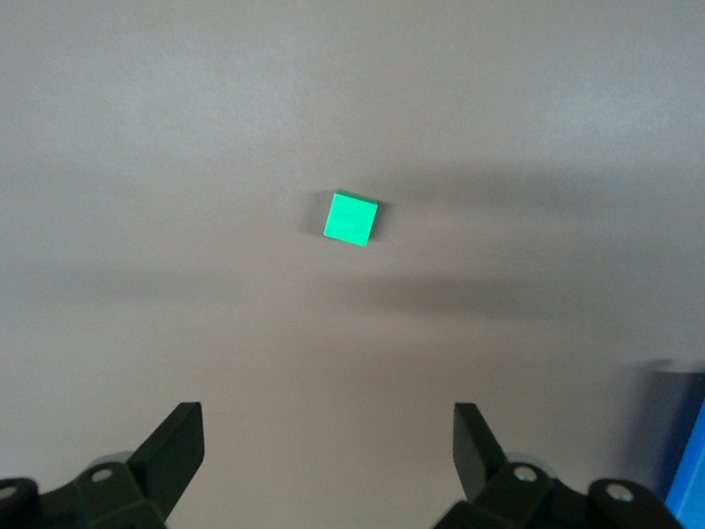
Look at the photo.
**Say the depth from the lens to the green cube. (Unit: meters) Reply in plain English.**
Depth: 0.352 m.

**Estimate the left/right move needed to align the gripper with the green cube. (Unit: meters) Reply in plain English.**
0.006 m to the right, more or less.

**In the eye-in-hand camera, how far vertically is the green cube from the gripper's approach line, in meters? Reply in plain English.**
Jog 0.088 m up.

